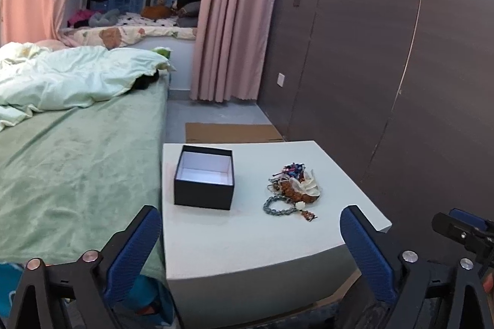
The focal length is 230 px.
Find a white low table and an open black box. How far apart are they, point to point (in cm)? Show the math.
White low table: at (247, 242), depth ≈ 34.6 cm
Open black box: at (204, 193), depth ≈ 38.0 cm
Difference across the image ≈ 10.2 cm
Depth difference = 38.0 - 34.6 = 3.4 cm
Total distance = √(difference across the image² + depth difference²) = √(10.2² + 3.4²) = 10.8 cm
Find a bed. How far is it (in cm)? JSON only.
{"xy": [59, 173], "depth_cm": 37.2}
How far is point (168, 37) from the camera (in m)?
1.68
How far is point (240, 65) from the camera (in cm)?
187.5
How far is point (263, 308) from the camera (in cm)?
42.8
